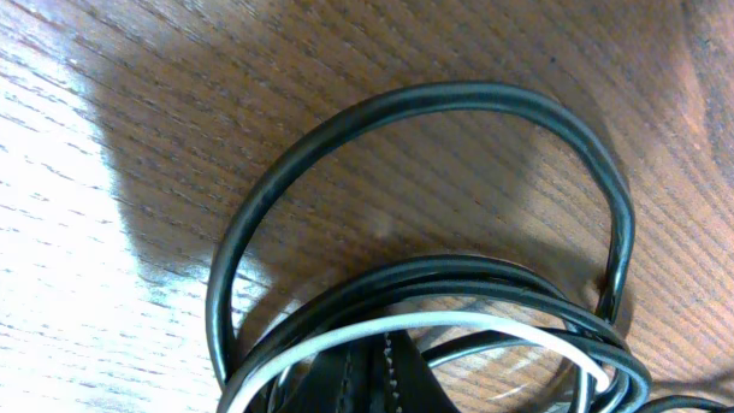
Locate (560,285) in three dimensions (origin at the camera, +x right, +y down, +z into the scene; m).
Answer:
(0.052, 0.021, 0.104)

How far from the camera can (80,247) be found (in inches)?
2.71

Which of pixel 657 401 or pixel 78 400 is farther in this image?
pixel 657 401

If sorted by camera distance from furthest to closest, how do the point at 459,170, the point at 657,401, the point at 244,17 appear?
1. the point at 657,401
2. the point at 459,170
3. the point at 244,17

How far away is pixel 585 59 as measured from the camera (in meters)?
0.074

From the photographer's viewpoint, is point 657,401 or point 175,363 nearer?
point 175,363

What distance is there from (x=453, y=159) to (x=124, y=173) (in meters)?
0.059

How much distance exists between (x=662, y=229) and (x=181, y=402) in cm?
13.0

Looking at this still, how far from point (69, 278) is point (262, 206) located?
38mm

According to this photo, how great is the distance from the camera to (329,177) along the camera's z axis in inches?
2.88

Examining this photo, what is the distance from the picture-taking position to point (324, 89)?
0.214 feet

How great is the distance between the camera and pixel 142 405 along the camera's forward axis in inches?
3.56

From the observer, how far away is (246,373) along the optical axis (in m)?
0.082

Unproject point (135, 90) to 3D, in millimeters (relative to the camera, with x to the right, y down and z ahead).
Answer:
(-35, -18, 59)

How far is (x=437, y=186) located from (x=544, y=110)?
25mm

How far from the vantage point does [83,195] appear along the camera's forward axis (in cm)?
6.5

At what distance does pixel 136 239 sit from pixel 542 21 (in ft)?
0.270

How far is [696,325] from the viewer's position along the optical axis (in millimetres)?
130

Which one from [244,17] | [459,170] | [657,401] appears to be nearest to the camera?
[244,17]

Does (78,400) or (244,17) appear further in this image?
(78,400)

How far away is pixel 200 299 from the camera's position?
0.080 meters

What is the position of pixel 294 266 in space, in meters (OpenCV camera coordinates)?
(-0.015, 0.012, 0.081)

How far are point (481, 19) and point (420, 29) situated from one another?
0.011 metres
